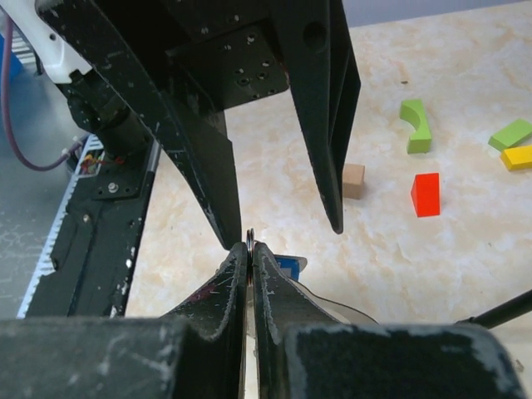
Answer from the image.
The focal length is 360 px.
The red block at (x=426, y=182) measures 3.0 cm across.
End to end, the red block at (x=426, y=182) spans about 4.8 cm.
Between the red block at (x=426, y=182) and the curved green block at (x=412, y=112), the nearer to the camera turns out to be the red block.
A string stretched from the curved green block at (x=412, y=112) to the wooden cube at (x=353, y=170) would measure 13.4 cm.
